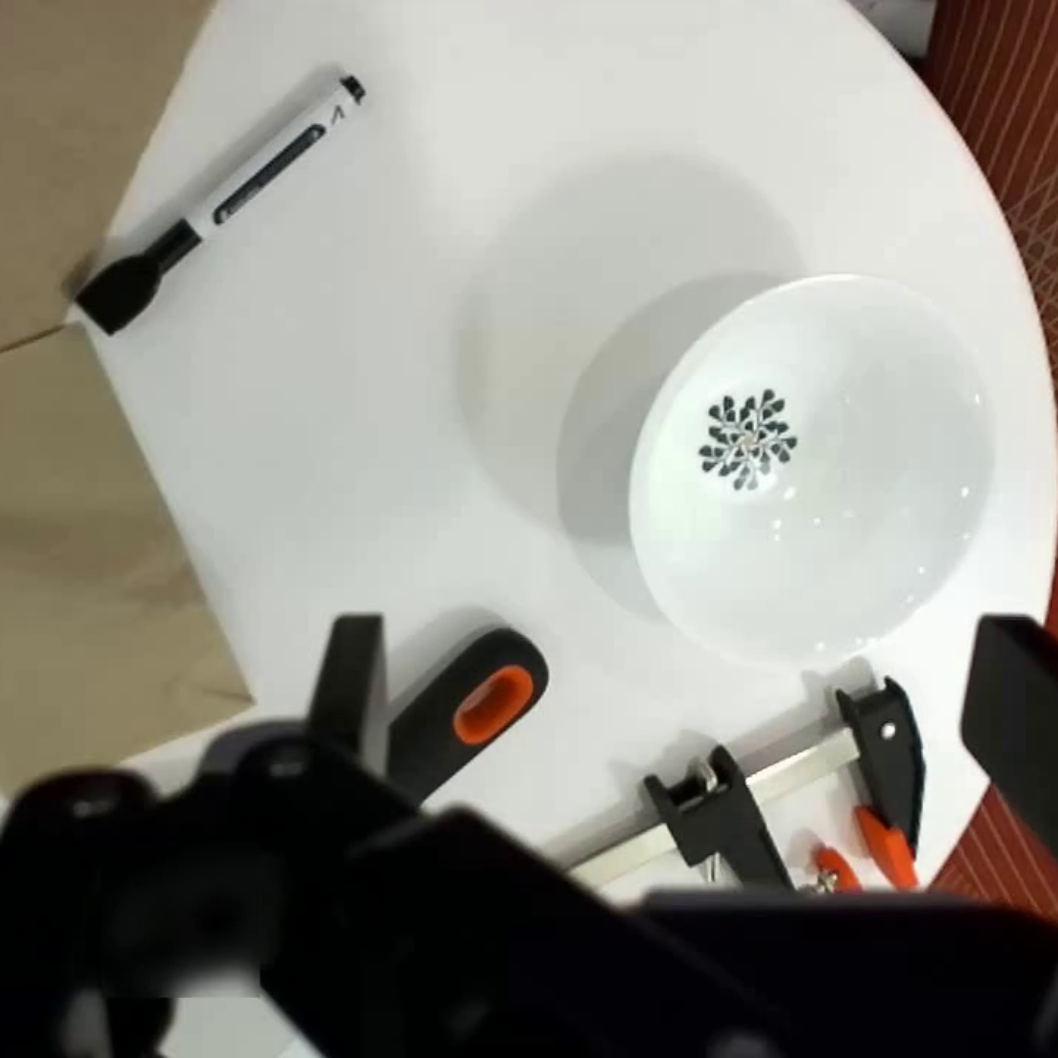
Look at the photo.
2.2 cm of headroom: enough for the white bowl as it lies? nope
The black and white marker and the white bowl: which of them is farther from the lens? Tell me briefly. My answer is the white bowl.
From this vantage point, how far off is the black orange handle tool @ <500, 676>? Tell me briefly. Its depth is about 43.4 cm.
